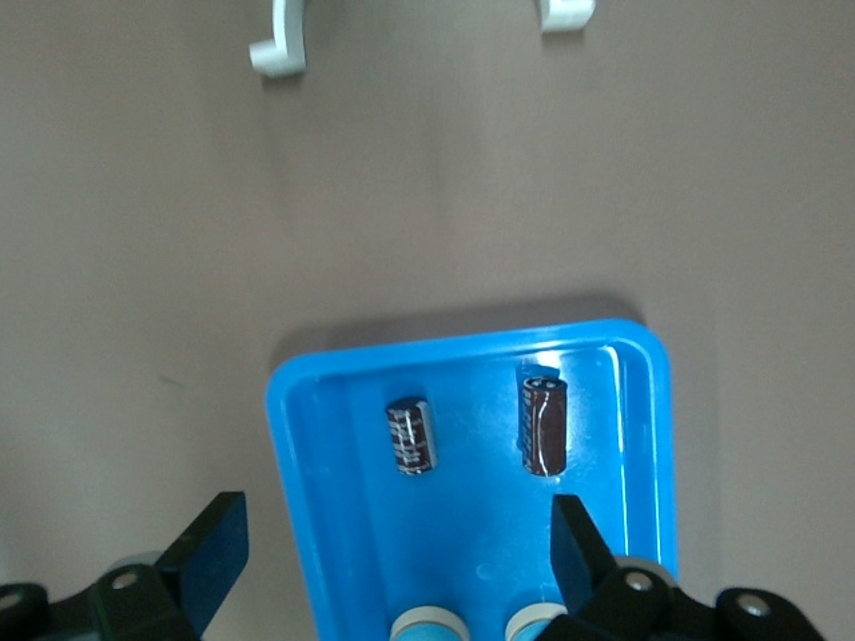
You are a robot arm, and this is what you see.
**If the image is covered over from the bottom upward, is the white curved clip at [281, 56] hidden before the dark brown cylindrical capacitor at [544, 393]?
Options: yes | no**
no

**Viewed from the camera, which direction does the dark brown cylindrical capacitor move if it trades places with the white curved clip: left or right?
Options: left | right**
left

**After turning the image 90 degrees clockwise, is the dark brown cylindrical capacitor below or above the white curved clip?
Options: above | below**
below

